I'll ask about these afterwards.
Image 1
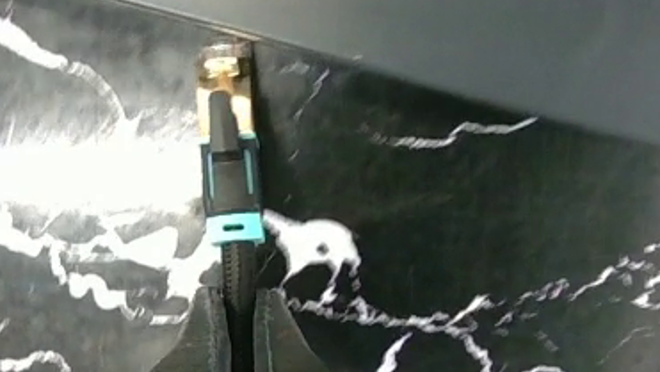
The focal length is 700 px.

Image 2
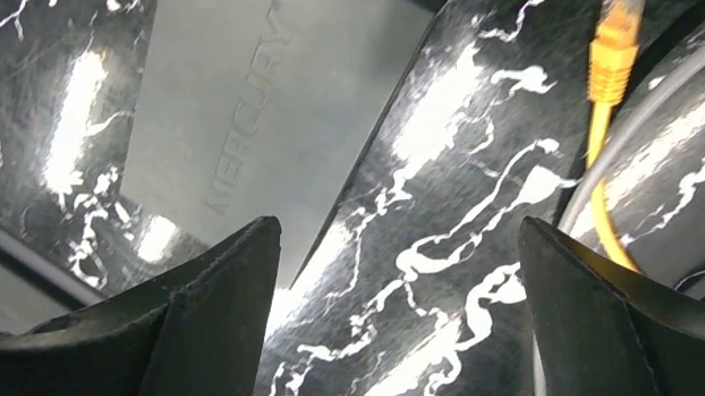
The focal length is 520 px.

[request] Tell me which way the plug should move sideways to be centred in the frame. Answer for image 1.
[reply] Right.
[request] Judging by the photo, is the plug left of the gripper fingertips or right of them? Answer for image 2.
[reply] Right.
